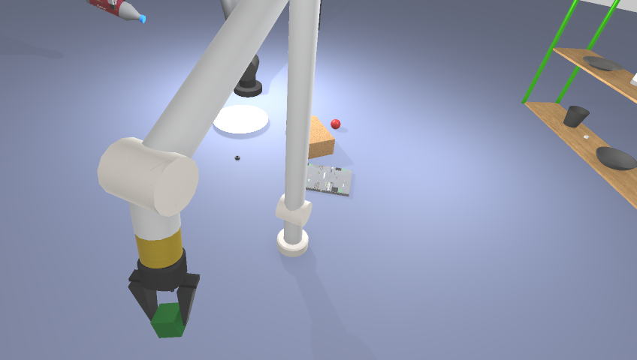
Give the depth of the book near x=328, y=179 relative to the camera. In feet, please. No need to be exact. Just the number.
4
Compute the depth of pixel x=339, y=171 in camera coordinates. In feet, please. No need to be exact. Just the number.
4
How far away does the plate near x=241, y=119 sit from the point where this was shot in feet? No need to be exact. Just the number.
5
